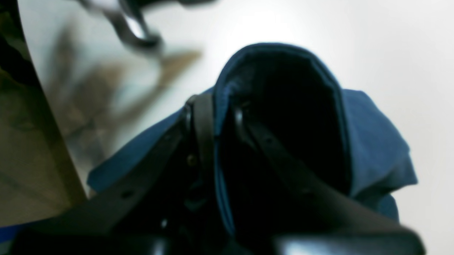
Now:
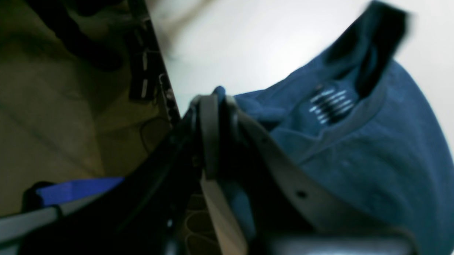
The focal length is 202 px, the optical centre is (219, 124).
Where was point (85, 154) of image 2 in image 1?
[46, 187]
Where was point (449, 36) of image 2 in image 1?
[338, 30]
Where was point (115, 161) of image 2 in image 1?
[80, 188]
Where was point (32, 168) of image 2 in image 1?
out of view
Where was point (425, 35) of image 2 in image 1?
[314, 32]
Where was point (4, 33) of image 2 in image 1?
out of view
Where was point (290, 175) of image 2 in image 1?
on the gripper
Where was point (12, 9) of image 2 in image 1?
out of view
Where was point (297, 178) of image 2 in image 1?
on the gripper
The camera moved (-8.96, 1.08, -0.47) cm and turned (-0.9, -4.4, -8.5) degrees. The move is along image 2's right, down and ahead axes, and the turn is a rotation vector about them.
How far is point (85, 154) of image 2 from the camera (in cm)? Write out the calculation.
In image 1: (46, 187)
Lens distortion: small
With the camera's turn undone = (46, 187) rotated by (0.9, 4.4, 8.5) degrees = (65, 156)
Shift in x = 65 − 85 = -20 px
Pixels from centre = 65 − 219 = -154 px
Depth = (focal length × move right − pixels from centre × move ahead) / shift = (202 × (-8.96) − (-154) × (-0.47)) / (-20) = (-1809.92 − 72.38) / (-20) = -1882.3 / (-20) = 94.1 cm
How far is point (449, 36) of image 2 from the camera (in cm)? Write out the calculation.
In image 1: (338, 30)
Lens distortion: too large to triangulate
Depth ≈ 21.8 cm
